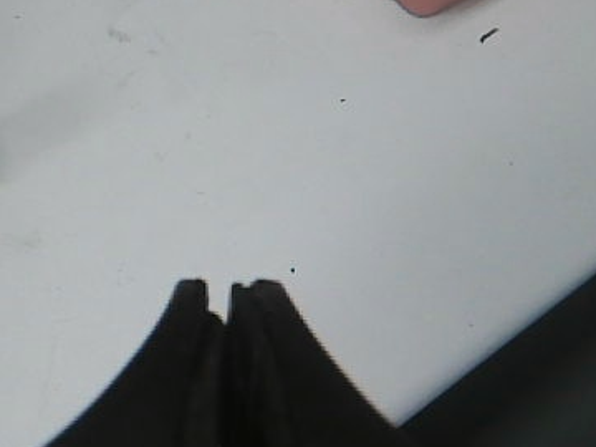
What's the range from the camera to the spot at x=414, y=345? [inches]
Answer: About 15.6 inches.
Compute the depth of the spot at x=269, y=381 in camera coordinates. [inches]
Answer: Roughly 3.5 inches.
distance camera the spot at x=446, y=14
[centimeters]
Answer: Estimated at 48.4 centimeters.
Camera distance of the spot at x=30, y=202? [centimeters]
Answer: 40.5 centimeters from the camera.
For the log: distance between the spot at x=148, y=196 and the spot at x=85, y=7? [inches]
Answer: Around 5.1 inches, point to point.
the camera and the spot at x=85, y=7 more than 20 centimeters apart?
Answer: Yes
